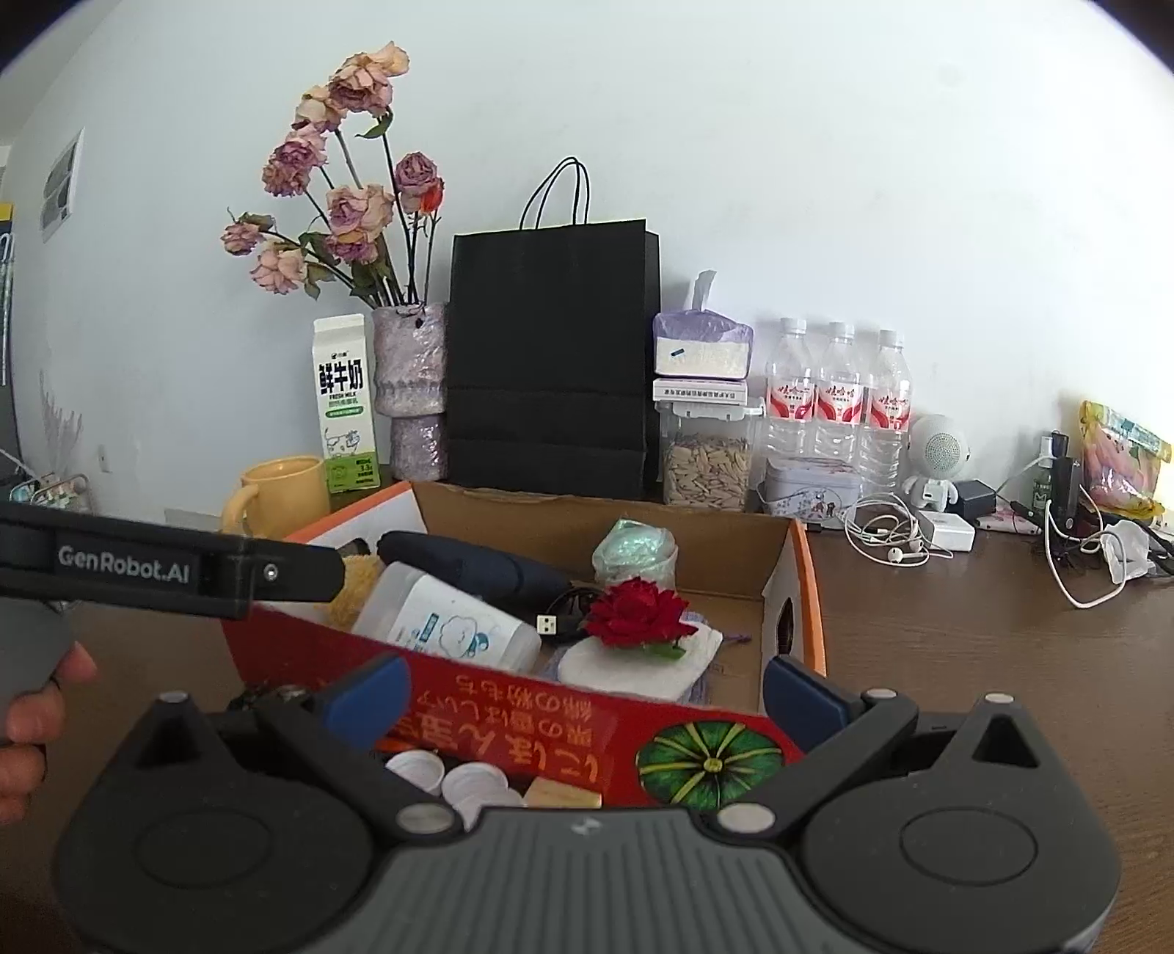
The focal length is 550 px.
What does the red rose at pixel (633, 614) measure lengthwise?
2.2 in
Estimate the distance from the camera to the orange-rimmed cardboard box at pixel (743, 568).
15.9 in
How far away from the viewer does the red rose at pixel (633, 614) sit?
11.4 in
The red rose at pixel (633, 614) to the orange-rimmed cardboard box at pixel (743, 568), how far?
5.9 in
